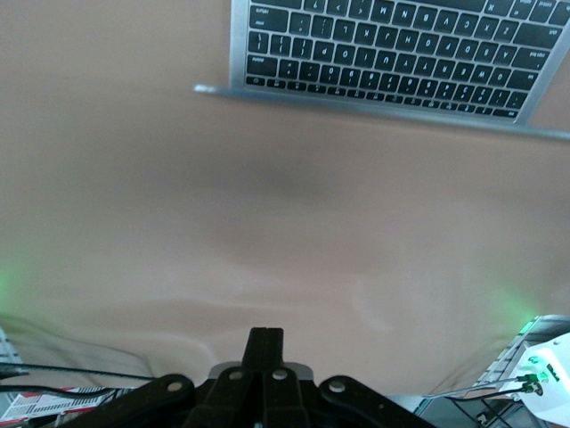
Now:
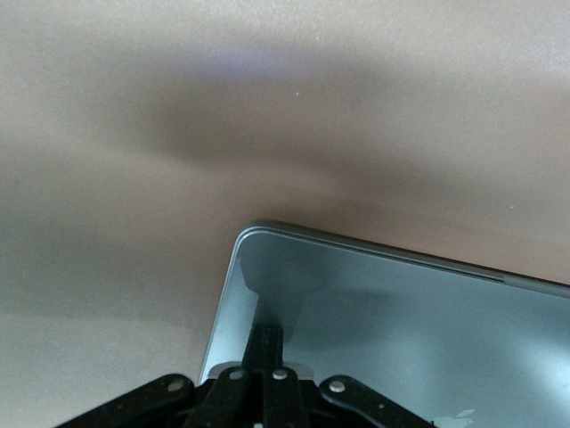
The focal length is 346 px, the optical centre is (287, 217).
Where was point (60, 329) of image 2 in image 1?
out of view
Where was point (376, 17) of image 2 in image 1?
out of view
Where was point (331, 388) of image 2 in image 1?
on the gripper
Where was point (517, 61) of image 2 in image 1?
out of view
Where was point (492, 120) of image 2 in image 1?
out of view
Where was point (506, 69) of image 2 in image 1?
out of view
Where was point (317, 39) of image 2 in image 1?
out of view
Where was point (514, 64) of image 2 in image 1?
out of view
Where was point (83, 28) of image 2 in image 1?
out of view
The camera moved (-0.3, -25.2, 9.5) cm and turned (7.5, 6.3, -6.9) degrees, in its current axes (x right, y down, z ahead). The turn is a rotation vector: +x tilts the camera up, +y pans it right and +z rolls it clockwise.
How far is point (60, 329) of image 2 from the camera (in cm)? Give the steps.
Same point in image 1: out of view, so can't triangulate
Depth by eye ~ 15.8 cm
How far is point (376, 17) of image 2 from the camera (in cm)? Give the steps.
Same point in image 1: out of view, so can't triangulate
Depth by eye ~ 10.7 cm
